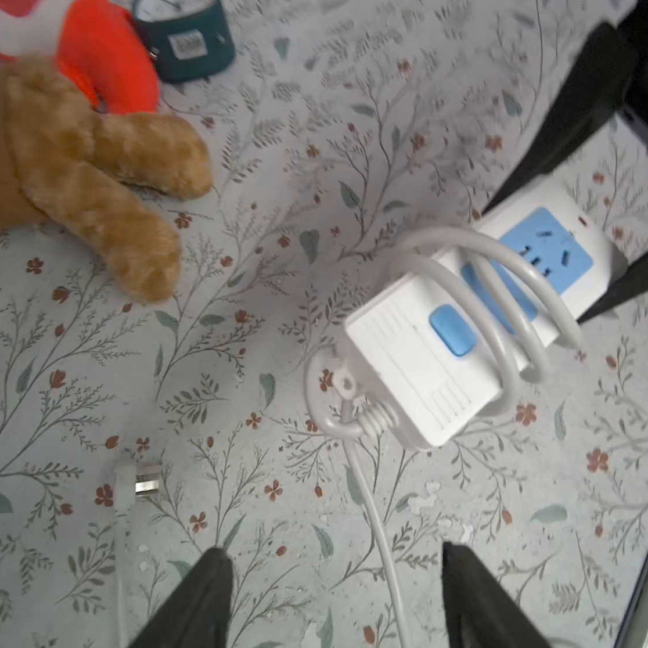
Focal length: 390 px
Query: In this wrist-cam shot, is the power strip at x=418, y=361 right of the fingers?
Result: Yes.
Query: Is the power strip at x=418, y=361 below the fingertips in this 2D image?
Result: No.
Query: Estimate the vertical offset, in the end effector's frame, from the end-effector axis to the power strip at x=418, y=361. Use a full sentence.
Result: The TCP, moving up or down in the tool frame to center on the power strip at x=418, y=361, needs to go 0.013 m up.
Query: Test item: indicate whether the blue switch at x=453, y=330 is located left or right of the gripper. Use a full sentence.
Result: The blue switch at x=453, y=330 is positioned to the gripper's right.
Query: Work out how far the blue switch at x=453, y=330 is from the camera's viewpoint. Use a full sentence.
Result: From the viewpoint of this photo, the blue switch at x=453, y=330 is 0.158 m away.
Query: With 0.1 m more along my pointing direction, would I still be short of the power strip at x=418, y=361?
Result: No.
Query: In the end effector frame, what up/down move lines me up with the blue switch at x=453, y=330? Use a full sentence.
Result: On the wrist cam picture, the blue switch at x=453, y=330 is away from where the fingers aim, vertically, by 0.021 m up.
